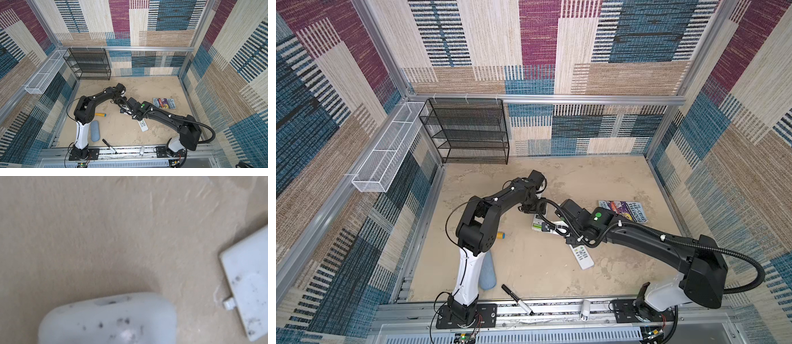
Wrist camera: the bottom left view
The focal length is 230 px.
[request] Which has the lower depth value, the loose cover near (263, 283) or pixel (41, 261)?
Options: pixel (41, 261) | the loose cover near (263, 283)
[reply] pixel (41, 261)
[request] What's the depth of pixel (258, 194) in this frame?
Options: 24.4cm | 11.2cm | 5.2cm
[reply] 11.2cm
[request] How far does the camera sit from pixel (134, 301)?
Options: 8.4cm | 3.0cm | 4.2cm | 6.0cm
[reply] 8.4cm
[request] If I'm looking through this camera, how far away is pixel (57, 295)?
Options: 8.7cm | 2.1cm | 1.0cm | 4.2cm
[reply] 8.7cm
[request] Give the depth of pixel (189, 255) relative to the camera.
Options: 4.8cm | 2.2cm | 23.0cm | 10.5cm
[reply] 10.5cm
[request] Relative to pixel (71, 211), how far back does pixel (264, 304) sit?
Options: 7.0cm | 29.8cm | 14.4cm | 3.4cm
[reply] 3.4cm
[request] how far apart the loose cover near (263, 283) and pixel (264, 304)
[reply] 1.1cm
